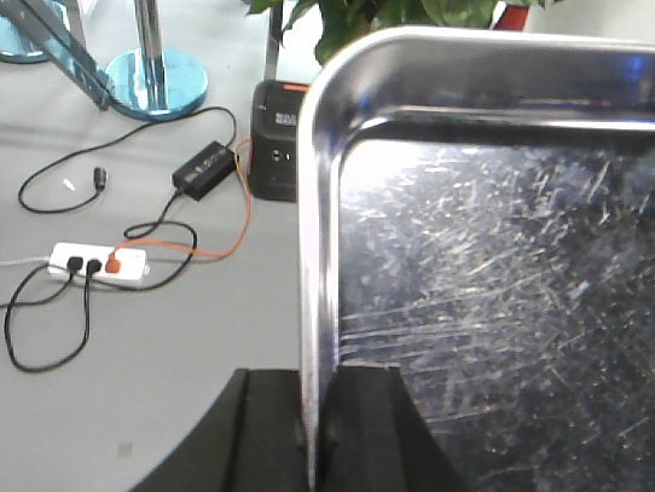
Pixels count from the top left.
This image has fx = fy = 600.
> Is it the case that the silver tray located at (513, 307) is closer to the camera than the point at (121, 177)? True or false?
true
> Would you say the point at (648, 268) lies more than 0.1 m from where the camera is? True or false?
true
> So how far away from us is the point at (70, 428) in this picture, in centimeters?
116.3 cm
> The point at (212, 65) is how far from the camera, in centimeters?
187.1 cm
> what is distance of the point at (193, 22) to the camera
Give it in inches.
78.6 in
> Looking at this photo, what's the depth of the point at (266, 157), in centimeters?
145.1 cm
